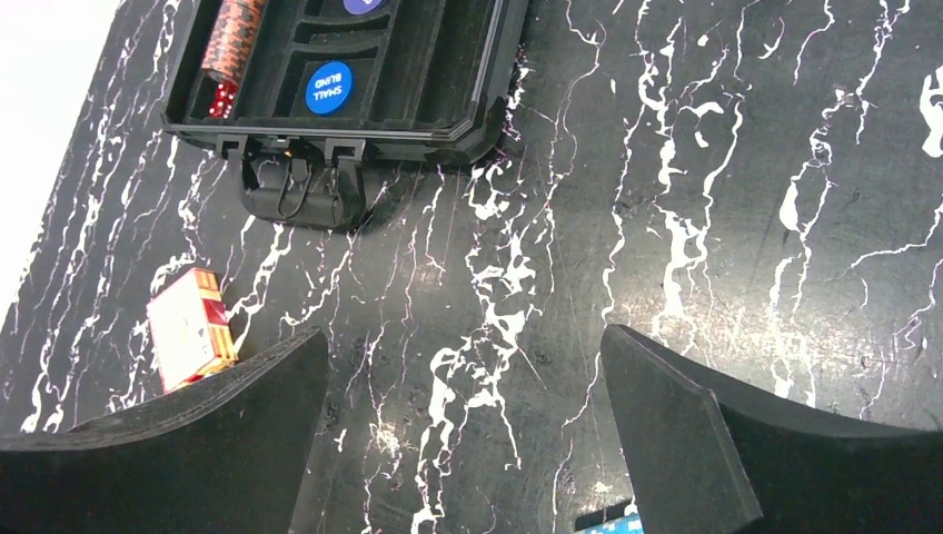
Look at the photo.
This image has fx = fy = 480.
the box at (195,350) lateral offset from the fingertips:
23cm left
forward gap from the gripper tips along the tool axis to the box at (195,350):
13cm
